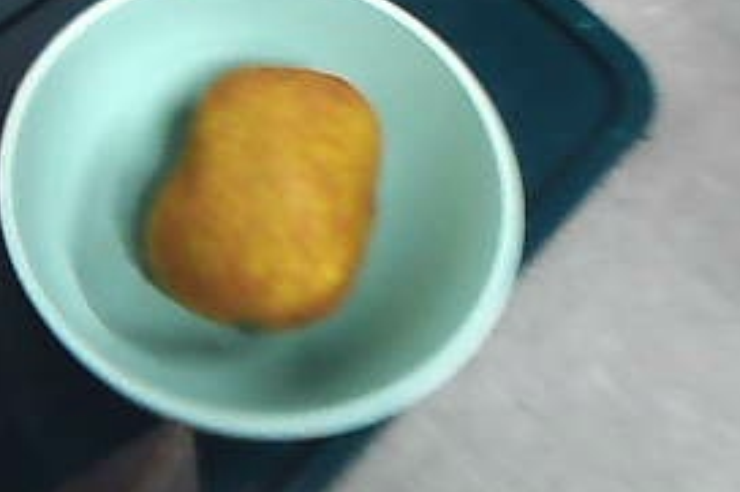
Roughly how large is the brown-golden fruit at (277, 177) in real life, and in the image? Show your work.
Actual size ≈ 7.1 cm
Edge pixels: (225, 321), (316, 71)
Apparent size = √((316 - 225)² + (321 - 71)²) = 266 px
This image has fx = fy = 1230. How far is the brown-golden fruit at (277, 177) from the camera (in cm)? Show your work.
Depth = focal length · actual size / apparent size = 1230 · 7.1 / 266 = 32.8 cm
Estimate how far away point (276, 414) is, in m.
0.28
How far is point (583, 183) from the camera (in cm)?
38.5
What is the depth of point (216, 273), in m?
0.30
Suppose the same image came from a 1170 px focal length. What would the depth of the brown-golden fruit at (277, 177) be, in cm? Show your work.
Depth = focal length · actual size / apparent size = 1170 · 7.1 / 266 = 31.2 cm
